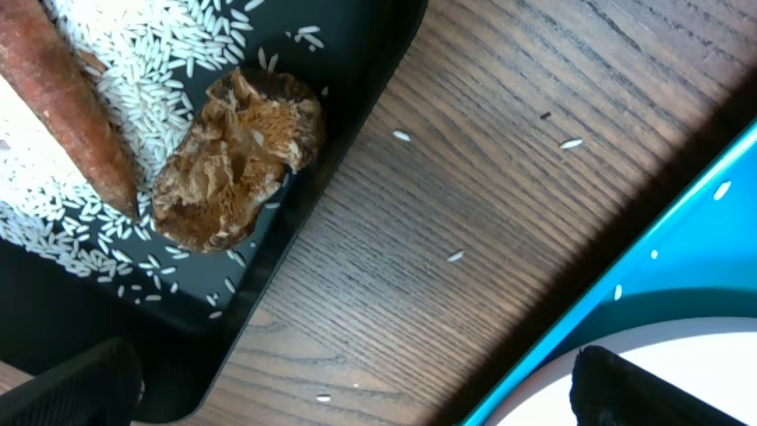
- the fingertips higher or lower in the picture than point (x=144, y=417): higher
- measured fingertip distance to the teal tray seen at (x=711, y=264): 14 cm
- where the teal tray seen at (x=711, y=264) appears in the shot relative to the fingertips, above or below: above
